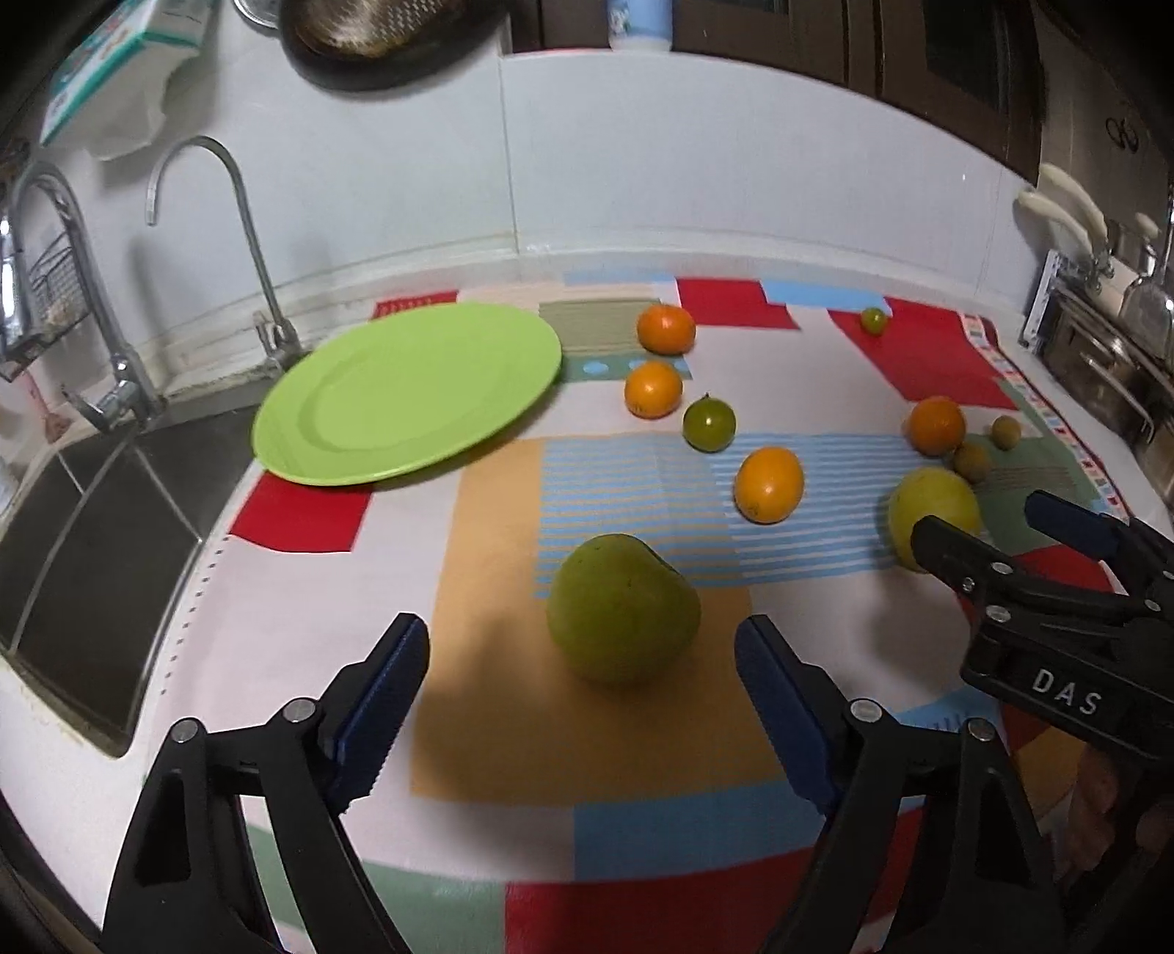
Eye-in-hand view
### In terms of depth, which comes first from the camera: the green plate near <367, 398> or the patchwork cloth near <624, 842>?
Closer: the patchwork cloth

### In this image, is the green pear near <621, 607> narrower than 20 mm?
no

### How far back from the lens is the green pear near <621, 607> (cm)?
The depth is 12.7 cm.

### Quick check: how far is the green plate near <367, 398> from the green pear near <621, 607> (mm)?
243 mm

